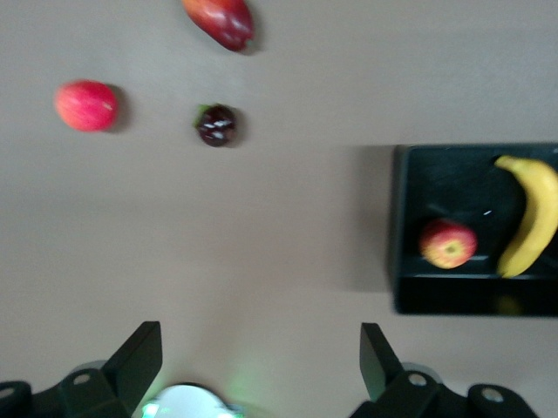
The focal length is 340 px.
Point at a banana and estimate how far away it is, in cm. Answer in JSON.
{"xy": [537, 178], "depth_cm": 47.8}
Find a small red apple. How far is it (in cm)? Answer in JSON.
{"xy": [448, 241], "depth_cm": 47.3}
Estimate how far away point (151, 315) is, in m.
0.64
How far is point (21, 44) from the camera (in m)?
0.52
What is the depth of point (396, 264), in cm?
45.4
